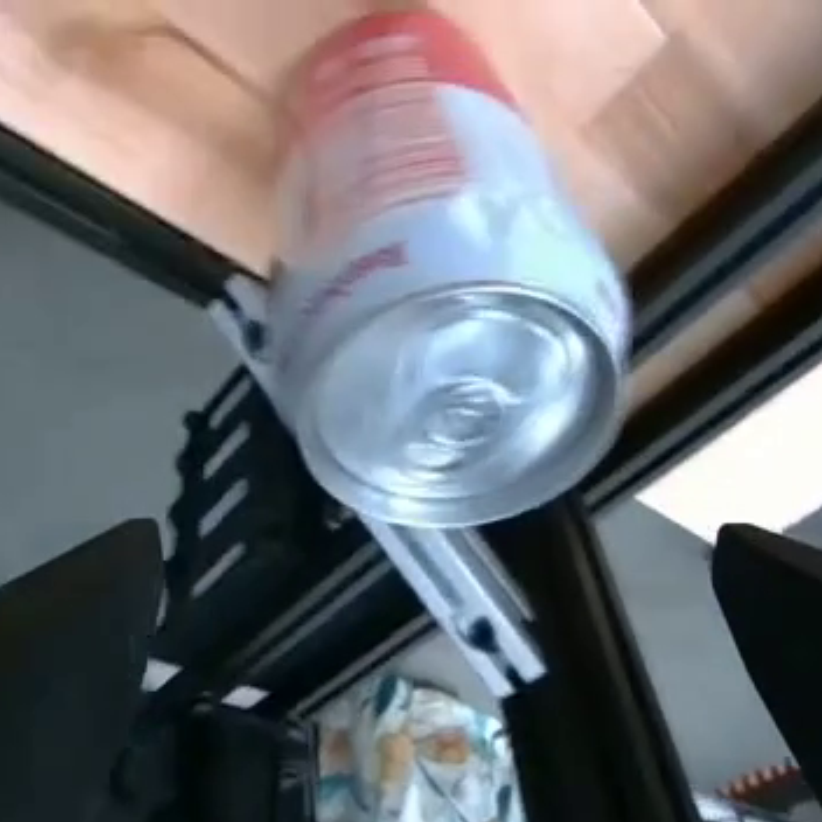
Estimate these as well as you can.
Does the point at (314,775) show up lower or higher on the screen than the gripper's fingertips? lower
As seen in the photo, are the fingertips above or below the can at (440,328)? below
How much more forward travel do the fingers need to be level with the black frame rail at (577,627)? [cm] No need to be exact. 9 cm
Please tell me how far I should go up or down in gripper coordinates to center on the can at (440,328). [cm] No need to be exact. 3 cm up
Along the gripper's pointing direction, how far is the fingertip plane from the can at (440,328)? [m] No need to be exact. 0.02 m
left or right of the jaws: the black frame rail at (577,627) right
